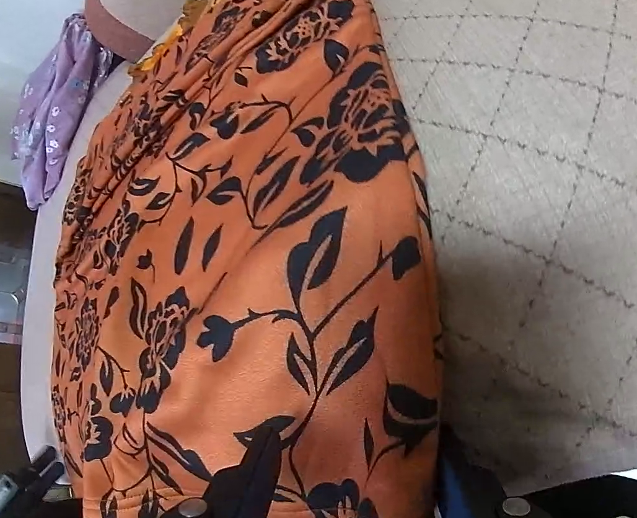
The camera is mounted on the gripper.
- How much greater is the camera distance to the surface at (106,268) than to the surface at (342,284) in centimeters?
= 15.4
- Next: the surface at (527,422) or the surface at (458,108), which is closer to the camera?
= surface at (527,422)
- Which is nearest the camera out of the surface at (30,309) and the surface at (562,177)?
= surface at (562,177)
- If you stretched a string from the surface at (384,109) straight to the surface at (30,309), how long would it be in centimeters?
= 85.0
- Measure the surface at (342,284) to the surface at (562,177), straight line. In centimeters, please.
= 8.0
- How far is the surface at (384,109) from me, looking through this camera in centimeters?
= 14.4
